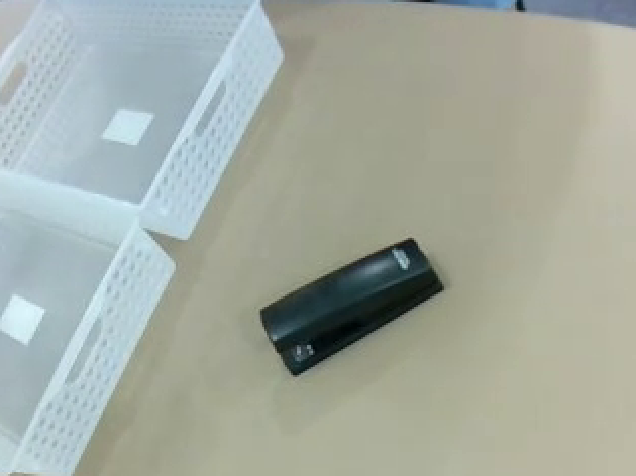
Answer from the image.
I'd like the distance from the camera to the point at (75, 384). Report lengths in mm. About 499 mm.
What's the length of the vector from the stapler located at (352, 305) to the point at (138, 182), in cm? I'd say 27.1 cm.
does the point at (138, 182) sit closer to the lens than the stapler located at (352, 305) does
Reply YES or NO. NO.
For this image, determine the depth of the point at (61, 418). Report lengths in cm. Close to 49.5 cm.
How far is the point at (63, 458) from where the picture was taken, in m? That's 0.509 m.
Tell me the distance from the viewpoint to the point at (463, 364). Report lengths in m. It's 0.456 m away.
